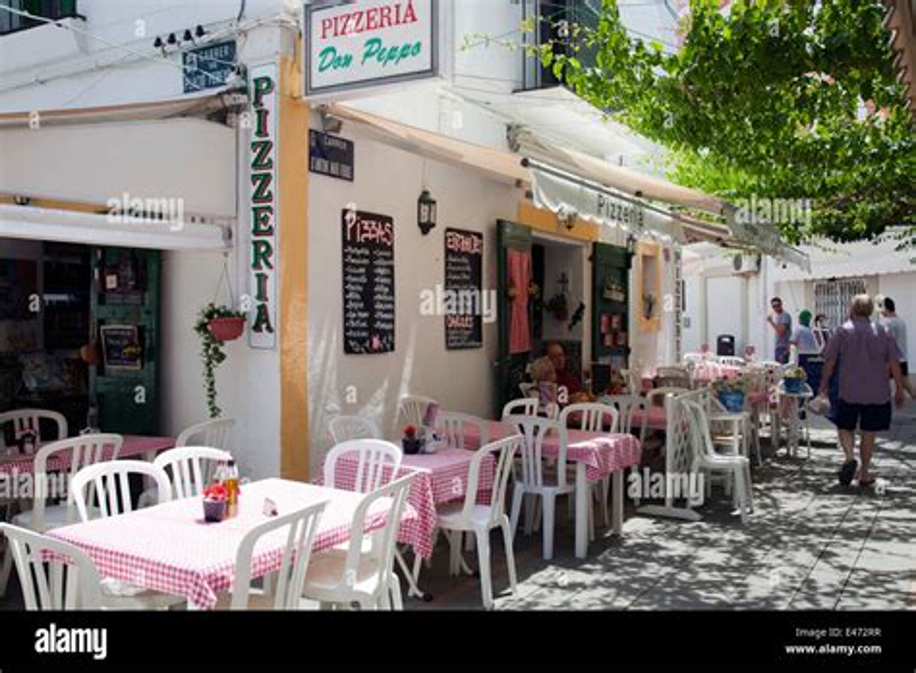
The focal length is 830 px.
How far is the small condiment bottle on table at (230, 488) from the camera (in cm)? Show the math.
Opposite edges: (228, 460), (234, 516)
Real size ≈ 28.5 cm
Size in the image = √((234 - 228)² + (516 - 460)²) = 56 px
Depth = focal length · real size / size in the image = 830 · 28.5 / 56 = 422.4 cm
